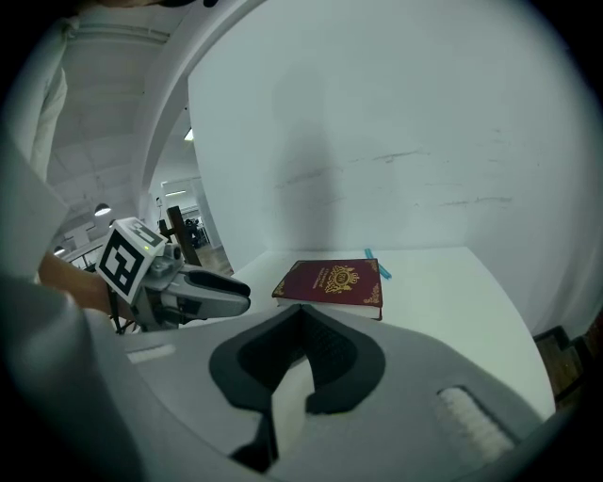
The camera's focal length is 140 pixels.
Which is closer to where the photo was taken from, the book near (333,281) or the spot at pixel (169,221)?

The book near (333,281)

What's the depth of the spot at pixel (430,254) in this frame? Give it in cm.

32.7cm

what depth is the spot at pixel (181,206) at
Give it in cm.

376.9cm

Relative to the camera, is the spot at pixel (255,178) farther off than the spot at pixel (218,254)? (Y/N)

N

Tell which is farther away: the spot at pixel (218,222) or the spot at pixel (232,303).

The spot at pixel (218,222)

